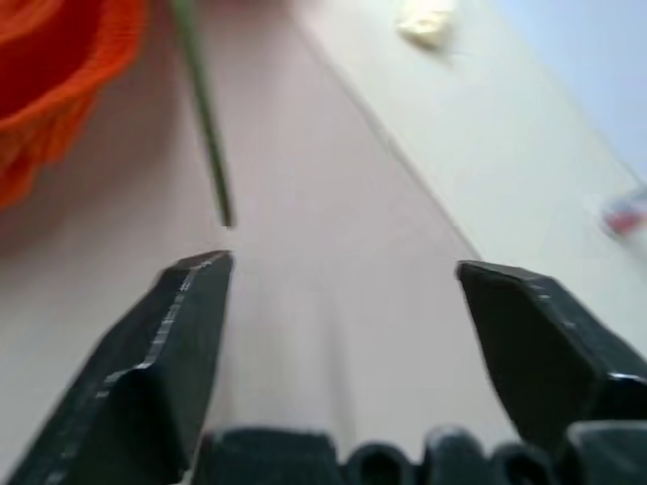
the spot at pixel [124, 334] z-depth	61 mm
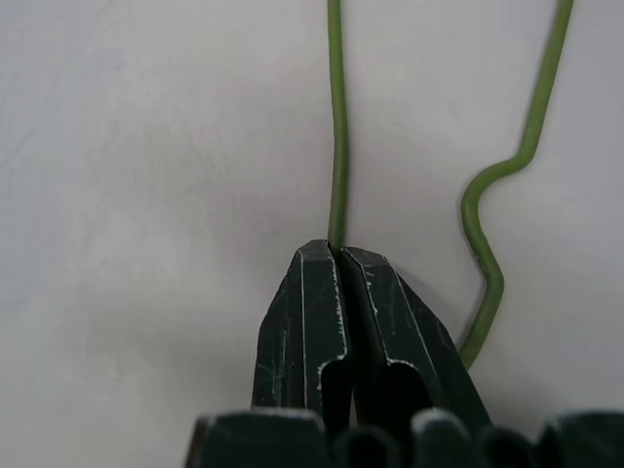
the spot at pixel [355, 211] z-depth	106 mm
